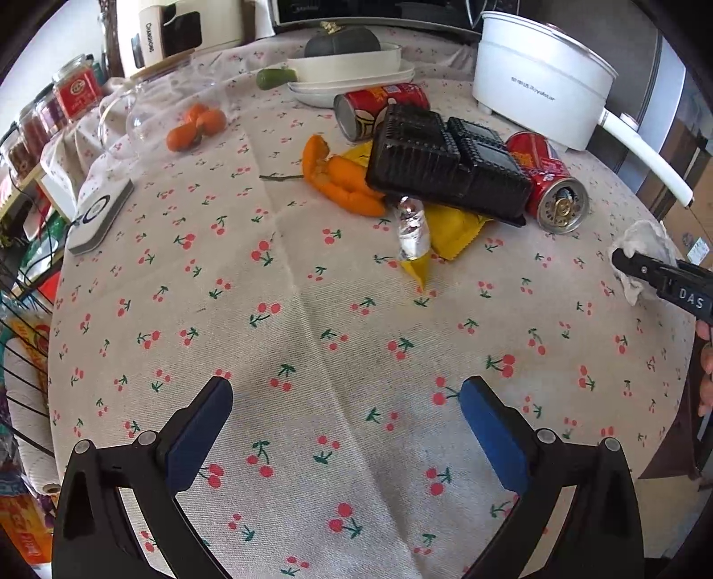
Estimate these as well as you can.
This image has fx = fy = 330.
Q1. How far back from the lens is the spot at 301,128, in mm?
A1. about 249 mm

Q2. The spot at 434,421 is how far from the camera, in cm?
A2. about 11.1 cm

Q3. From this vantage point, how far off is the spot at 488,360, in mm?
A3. about 124 mm

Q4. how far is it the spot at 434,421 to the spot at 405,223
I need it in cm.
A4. about 10.6 cm

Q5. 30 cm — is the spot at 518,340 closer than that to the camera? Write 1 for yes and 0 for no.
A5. 1

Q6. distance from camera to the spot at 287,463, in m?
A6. about 0.102 m

